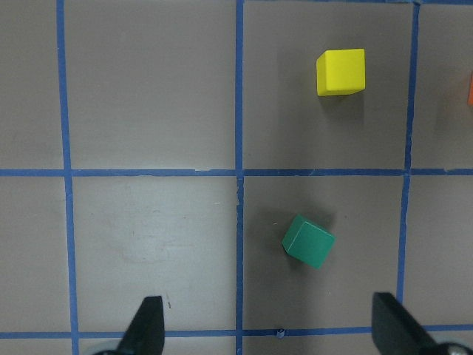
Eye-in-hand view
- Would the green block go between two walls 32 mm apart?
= no
